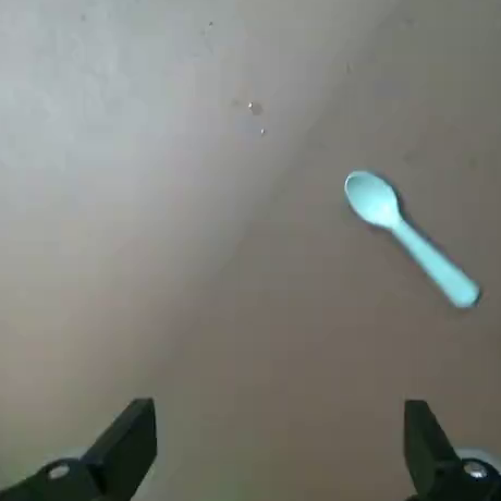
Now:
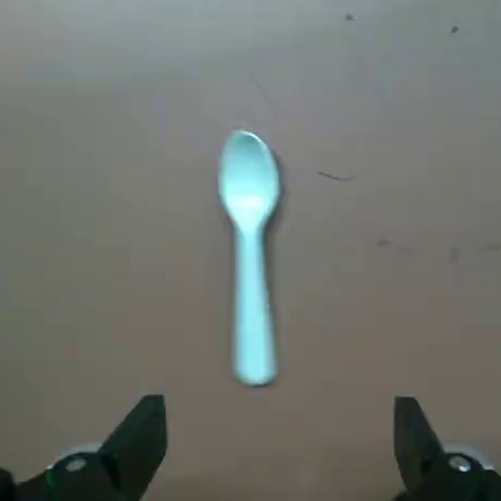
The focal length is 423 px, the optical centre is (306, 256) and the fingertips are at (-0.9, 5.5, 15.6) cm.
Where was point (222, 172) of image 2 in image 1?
[356, 207]
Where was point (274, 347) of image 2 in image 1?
[465, 277]
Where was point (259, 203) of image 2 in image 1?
[390, 205]
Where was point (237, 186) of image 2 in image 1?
[370, 207]
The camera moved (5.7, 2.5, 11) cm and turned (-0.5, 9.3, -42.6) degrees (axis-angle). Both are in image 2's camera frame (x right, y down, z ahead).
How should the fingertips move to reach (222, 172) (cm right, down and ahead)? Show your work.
Same point in image 1: (356, 207)
Lens distortion: small
Corrected for the turn = (356, 207) rotated by (0.5, -9.3, 42.6) degrees = (314, 226)
Parallax in x = 314 - 222 = 92 px
Pixels from centre = 314 - 306 = 8 px
Depth = (focal length × move right - pixels from centre × move ahead) / parallax = (423 × 5.7 - 8 × 11) / 92 = (2411.1 - 88) / 92 = 2323.1 / 92 = 25.3 cm
Right of the camera = (x - centre x) × depth / focal length = (222 - 306) × 25.3 / 423 = -5.0 cm
Down from the camera = (y - centre y) × depth / focal length = (172 - 256) × 25.3 / 423 = -5.0 cm
From the fingertips = (right, down, depth) - fingertips = (-5.0, -5.0, 25.3) - (-0.9, 5.5, 15.6) = (-4.1, -10.5, 9.7) cm
Between the fingers? no
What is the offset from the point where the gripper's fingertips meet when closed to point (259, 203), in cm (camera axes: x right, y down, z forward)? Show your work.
Same point in image 1: (390, 205)
Lens distortion: small
Corrected for the turn = (390, 205) rotated by (0.5, -9.3, 42.6) degrees = (340, 248)
Parallax in x = 340 - 259 = 81 px
Pixels from centre = 340 - 306 = 34 px
Depth = (focal length × move right - pixels from centre × move ahead) / parallax = (423 × 5.7 - 34 × 11) / 81 = (2411.1 - 374) / 81 = 2037.1 / 81 = 25.1 cm
Right of the camera = (x - centre x) × depth / focal length = (259 - 306) × 25.1 / 423 = -2.8 cm
Down from the camera = (y - centre y) × depth / focal length = (203 - 256) × 25.1 / 423 = -3.1 cm
From the fingertips = (right, down, depth) - fingertips = (-2.8, -3.1, 25.1) - (-0.9, 5.5, 15.6) = (-1.9, -8.6, 9.5) cm
Between the fingers? no
